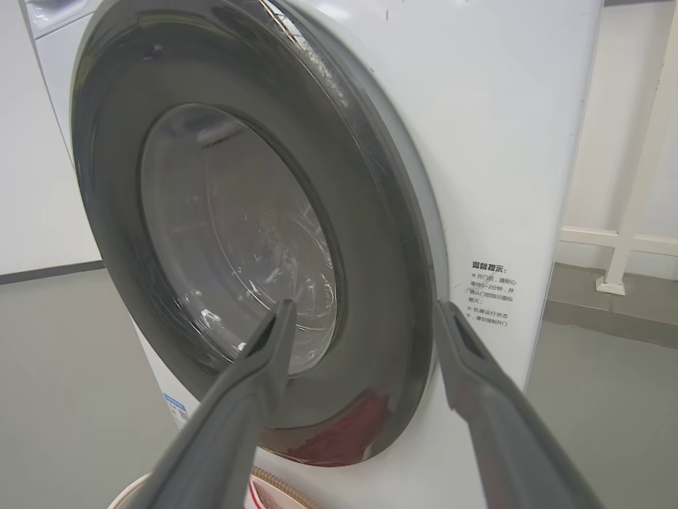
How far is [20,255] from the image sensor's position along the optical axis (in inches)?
53.44

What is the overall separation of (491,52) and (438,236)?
10.7 centimetres

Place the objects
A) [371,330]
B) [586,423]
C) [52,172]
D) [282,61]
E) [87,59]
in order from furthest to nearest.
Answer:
[52,172] → [586,423] → [87,59] → [371,330] → [282,61]

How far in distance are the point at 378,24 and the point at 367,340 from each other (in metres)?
0.207

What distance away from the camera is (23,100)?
3.909 feet

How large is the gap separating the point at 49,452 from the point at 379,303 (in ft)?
2.654

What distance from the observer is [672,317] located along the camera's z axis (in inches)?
28.23

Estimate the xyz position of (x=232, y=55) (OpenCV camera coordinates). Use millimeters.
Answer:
(-69, -129, 223)

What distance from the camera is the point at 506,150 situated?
0.188m

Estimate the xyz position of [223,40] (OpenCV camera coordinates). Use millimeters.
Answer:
(-74, -138, 221)

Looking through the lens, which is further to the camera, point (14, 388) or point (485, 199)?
point (14, 388)

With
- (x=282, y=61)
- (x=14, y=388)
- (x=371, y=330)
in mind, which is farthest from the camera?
(x=14, y=388)

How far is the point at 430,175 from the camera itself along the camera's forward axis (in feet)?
0.711

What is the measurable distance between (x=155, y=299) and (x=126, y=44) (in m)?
0.294

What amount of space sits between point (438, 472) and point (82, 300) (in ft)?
4.424

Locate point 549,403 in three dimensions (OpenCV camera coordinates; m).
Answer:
(0.404, 0.286, 0.633)

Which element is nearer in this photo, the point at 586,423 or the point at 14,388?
the point at 586,423

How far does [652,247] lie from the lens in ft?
2.430

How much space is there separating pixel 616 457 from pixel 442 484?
439 mm

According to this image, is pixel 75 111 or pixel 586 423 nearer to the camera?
pixel 75 111

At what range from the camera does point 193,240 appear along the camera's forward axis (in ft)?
1.419

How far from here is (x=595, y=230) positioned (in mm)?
795

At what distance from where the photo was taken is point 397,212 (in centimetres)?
19.3
